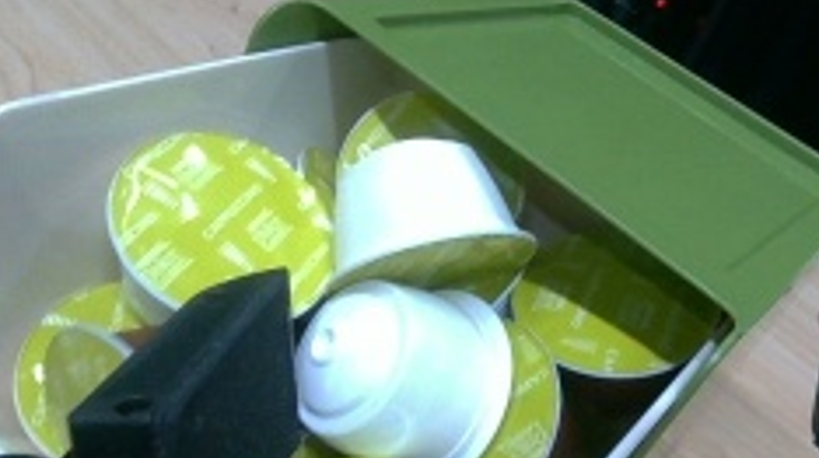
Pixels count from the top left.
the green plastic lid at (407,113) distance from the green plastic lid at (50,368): 11.0 cm.
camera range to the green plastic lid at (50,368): 16.0 cm.
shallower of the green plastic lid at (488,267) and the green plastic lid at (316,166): The green plastic lid at (488,267).
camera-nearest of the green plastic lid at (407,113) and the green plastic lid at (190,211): The green plastic lid at (190,211).
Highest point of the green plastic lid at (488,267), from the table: 11.2 cm.
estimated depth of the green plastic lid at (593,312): 19.2 cm.
